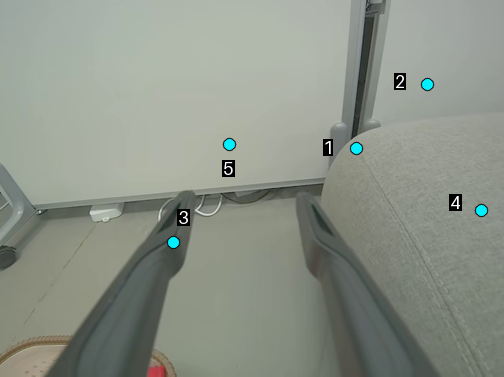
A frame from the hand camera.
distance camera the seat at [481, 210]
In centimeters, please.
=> 20.1
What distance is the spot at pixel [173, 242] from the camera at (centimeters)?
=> 8.1
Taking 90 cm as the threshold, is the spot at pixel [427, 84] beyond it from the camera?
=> No.
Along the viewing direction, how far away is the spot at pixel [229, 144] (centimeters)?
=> 66.5
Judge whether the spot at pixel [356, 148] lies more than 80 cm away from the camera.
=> No.
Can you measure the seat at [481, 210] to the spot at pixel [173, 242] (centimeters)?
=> 24.0
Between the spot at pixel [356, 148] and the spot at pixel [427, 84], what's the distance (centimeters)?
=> 38.2
